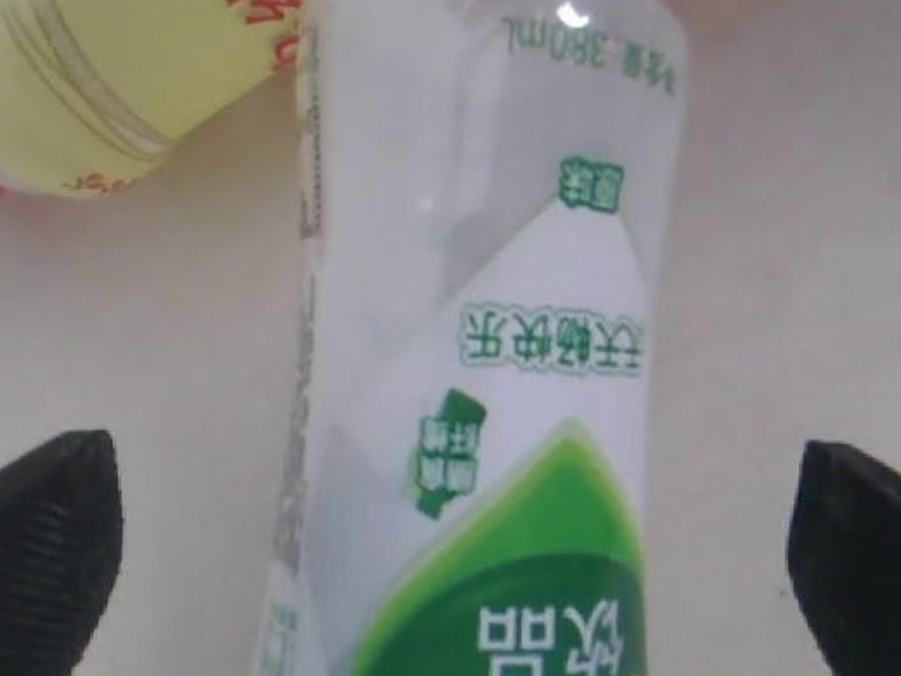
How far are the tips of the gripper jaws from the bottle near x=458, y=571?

0.5 inches, roughly.

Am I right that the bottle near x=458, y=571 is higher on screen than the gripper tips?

No.

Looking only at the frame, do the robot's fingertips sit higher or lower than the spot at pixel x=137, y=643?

In the frame, the robot's fingertips appear higher than the spot at pixel x=137, y=643.

